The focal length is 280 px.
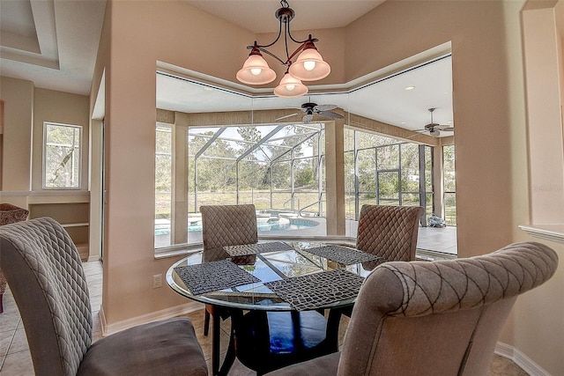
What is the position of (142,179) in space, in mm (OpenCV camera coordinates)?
(-1262, -80, 2492)

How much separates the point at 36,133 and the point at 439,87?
6.24 metres

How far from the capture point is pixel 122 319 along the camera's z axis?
93.0 inches

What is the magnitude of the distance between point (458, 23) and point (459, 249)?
1.83 metres

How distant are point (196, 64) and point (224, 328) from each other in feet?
8.51

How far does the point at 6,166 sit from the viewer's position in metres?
4.14

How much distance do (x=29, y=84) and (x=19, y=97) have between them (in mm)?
242

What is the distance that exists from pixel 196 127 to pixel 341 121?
2270 millimetres

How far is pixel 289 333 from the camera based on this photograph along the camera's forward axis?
61.2 inches

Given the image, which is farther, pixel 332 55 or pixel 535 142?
pixel 332 55

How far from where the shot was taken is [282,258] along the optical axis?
195 cm

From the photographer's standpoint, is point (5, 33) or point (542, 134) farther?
point (5, 33)

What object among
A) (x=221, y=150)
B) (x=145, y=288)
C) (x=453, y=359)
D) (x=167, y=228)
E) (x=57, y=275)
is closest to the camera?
(x=453, y=359)

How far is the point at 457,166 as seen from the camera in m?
2.23

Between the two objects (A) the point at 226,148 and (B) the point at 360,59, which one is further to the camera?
(A) the point at 226,148

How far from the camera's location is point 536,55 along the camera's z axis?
6.10 ft

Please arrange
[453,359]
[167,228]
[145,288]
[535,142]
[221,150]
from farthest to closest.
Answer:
[221,150] → [167,228] → [145,288] → [535,142] → [453,359]

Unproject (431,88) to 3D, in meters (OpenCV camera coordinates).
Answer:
(2.04, -1.36, 3.77)

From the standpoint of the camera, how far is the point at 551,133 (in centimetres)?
183

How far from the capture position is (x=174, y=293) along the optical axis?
2.69 meters

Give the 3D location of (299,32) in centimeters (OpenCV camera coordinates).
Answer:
(21, -188, 333)

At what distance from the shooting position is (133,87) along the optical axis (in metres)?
2.45

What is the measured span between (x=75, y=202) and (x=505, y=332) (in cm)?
592
